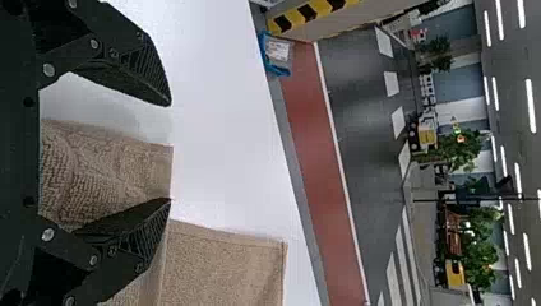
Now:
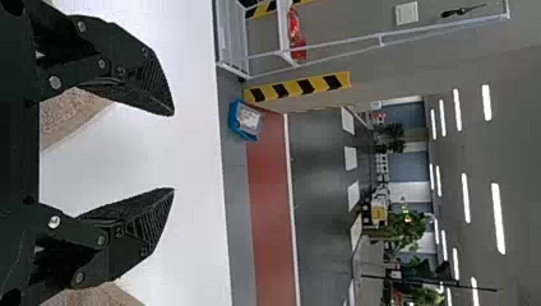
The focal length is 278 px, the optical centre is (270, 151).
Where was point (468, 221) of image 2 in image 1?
[534, 130]
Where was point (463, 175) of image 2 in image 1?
[527, 81]
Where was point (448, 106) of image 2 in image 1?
[506, 3]
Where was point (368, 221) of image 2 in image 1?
[416, 147]
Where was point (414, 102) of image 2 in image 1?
[461, 7]
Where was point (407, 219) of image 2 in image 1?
[460, 139]
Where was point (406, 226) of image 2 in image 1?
[459, 146]
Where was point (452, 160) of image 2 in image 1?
[512, 66]
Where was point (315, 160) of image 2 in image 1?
[354, 89]
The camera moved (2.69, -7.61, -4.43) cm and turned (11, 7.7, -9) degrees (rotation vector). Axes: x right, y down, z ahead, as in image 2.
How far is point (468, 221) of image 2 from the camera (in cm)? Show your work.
Same point in image 1: (534, 130)
Lens distortion: small
With the camera's turn undone = (534, 130) rotated by (-11, -7.7, 9) degrees = (470, 218)
Shift in y = 218 - 221 = -3 px, too small to triangulate
Depth by eye ≈ 699.9 cm
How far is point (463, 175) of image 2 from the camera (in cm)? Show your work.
Same point in image 1: (527, 81)
Lens distortion: small
With the camera's turn undone = (527, 81) rotated by (-11, -7.7, 9) degrees = (465, 173)
Shift in x = 465 - 463 = 2 px, too small to triangulate
Depth by eye ≈ 703.2 cm
